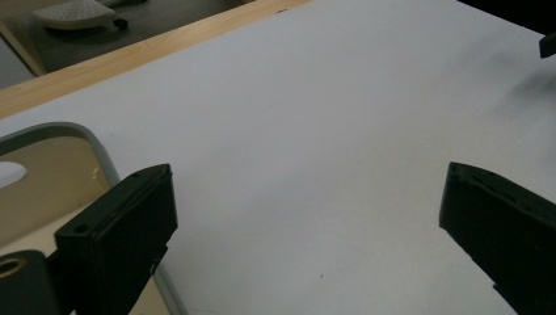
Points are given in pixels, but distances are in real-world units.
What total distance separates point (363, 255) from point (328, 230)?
0.115ft

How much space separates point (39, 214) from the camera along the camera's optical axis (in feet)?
0.78

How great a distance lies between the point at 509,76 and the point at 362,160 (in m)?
0.26

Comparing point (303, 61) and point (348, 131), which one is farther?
point (303, 61)

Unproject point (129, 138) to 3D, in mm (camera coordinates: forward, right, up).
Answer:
(314, -165, 21)

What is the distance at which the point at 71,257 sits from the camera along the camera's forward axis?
0.188ft

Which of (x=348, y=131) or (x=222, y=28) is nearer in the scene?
(x=348, y=131)

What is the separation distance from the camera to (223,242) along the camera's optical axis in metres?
0.24

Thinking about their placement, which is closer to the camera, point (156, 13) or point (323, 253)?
point (323, 253)

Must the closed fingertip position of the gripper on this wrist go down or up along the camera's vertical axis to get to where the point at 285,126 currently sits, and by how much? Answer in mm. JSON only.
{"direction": "up", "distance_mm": 43}

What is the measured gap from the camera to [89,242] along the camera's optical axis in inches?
2.21

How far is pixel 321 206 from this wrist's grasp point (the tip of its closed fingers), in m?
0.16

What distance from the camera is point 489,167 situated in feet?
0.95

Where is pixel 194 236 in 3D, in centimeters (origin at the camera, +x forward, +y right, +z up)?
(24.6, -7.2, -6.9)

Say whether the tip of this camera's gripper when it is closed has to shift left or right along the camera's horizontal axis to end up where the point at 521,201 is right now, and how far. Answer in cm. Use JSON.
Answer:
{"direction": "right", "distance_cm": 4.7}

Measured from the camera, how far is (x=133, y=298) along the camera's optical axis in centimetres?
7.0

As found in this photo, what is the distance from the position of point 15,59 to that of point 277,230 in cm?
140.2

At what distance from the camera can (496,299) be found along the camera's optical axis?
217mm

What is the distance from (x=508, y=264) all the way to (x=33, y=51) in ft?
5.77

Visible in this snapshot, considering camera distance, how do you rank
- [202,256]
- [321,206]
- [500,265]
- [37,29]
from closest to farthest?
[500,265] → [202,256] → [321,206] → [37,29]

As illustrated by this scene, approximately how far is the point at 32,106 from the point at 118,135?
0.15 meters

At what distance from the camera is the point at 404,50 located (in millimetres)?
415

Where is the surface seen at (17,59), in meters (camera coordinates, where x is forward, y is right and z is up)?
(1.106, -1.019, 0.383)

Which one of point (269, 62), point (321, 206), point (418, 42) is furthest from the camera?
point (418, 42)

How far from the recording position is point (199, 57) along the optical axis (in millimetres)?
403

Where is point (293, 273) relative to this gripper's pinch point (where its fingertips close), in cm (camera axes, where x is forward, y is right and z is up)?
(11.4, 0.2, -8.6)

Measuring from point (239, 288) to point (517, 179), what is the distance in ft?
0.94
